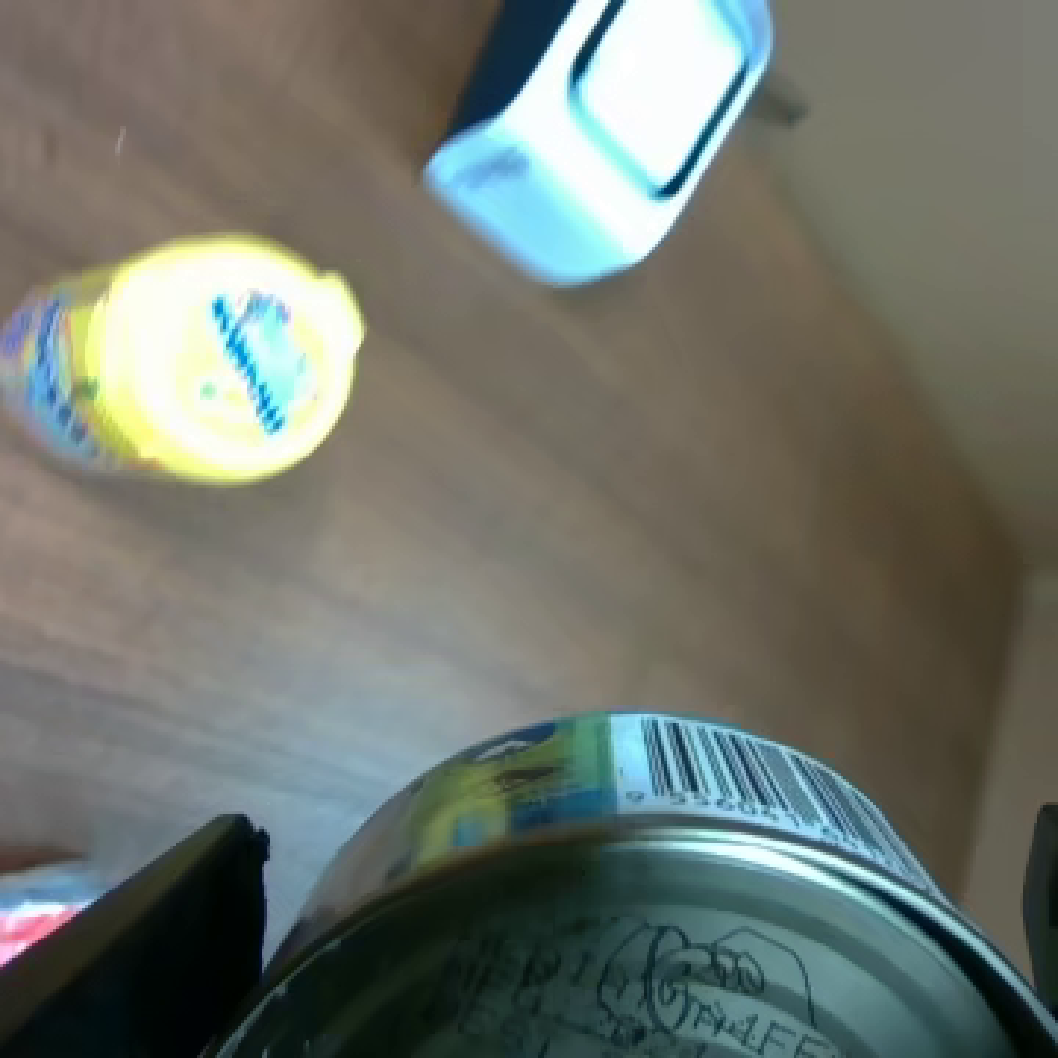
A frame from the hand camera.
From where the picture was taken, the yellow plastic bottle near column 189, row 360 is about 21.4 centimeters away.
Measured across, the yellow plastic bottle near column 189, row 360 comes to 5.6 centimeters.
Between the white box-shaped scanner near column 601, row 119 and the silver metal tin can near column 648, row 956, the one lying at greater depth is the white box-shaped scanner.
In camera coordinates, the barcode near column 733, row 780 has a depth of 8.9 centimeters.
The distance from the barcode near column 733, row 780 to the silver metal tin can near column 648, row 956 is 1.8 centimeters.
